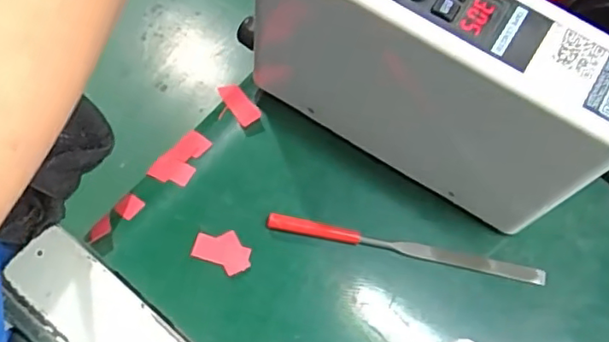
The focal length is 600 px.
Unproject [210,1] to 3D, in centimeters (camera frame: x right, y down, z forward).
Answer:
(-22.4, -40.4, 142.6)

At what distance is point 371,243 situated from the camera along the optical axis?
0.395m

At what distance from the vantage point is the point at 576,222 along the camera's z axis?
40.9 centimetres

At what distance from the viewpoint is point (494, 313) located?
386mm

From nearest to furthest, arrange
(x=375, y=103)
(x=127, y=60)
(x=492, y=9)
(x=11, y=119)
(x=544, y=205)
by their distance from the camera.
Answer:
(x=11, y=119)
(x=492, y=9)
(x=544, y=205)
(x=375, y=103)
(x=127, y=60)

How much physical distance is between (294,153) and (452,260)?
129 millimetres

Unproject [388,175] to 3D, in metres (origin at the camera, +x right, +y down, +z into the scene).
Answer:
(0.058, 0.003, 0.415)

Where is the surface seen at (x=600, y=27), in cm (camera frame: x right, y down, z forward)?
(14.4, -7.0, 29.1)

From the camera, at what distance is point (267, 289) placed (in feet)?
1.267

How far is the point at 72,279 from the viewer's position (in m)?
0.374

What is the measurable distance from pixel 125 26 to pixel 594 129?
1235mm

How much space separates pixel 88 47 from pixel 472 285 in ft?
1.003

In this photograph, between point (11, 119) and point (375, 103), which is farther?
point (375, 103)

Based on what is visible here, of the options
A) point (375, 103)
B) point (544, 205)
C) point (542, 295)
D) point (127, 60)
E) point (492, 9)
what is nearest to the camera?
point (492, 9)

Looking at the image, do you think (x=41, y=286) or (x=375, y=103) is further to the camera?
(x=375, y=103)

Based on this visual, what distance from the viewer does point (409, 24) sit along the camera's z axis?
285 millimetres

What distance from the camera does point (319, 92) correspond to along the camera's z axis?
1.563 ft

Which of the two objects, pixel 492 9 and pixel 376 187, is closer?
pixel 492 9

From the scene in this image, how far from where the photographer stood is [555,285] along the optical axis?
1.290ft

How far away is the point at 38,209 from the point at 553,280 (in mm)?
331

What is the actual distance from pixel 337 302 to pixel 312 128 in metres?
0.121

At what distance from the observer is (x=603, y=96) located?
277 mm

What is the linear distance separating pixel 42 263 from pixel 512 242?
309 mm
